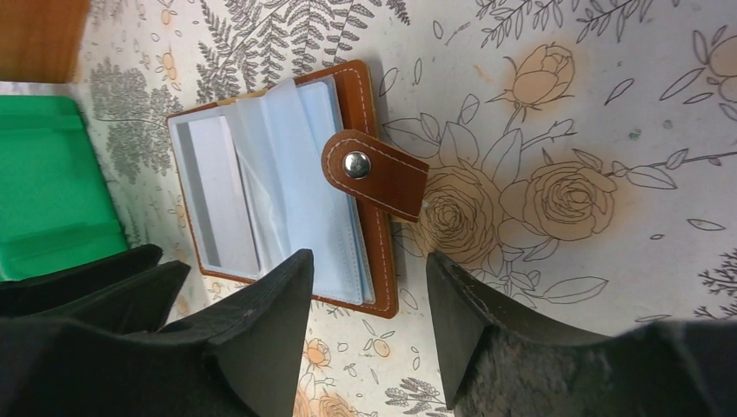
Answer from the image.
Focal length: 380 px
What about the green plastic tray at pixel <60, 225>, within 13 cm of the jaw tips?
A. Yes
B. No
B. No

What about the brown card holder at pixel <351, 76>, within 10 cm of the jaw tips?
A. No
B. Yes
B. Yes

